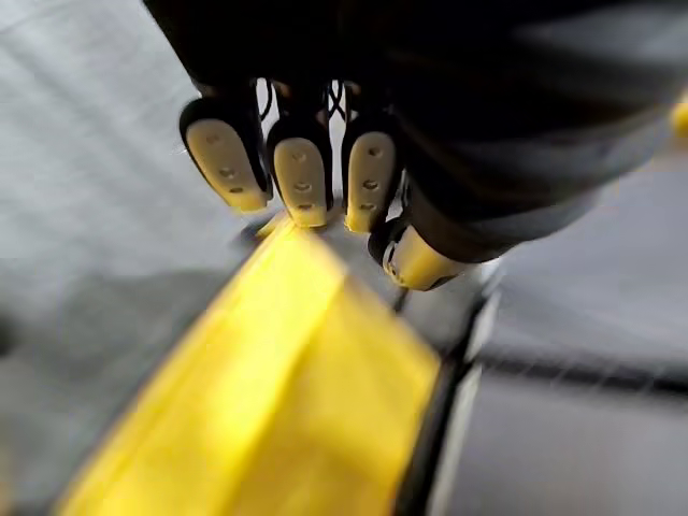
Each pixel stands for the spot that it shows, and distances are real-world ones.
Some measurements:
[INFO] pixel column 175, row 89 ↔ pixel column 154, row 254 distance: 30.6 cm.
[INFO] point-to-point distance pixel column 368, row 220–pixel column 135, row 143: 57.4 cm.
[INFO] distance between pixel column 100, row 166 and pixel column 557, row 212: 61.7 cm.
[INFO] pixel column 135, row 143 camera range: 53.2 cm.
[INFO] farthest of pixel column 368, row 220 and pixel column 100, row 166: Pixel column 100, row 166.
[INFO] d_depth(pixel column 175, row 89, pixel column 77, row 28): 10.0 cm.
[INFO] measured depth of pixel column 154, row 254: 53.9 cm.
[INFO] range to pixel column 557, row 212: 7.6 cm.
